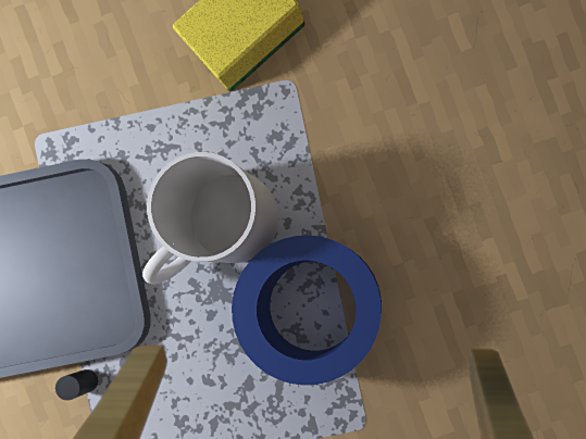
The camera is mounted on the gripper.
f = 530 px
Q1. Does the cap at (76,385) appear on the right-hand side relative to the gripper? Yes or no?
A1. no

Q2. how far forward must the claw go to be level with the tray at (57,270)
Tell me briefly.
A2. About 28.5cm.

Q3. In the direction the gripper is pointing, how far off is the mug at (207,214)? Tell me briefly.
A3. Around 30.8cm to go.

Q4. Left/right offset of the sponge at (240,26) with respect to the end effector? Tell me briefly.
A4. About 8.9cm to the left, I think.

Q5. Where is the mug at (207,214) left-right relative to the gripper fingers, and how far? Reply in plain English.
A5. 12.6cm to the left to line up with the mug at (207,214).

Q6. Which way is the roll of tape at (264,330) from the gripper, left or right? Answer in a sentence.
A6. It's left for the roll of tape at (264,330).

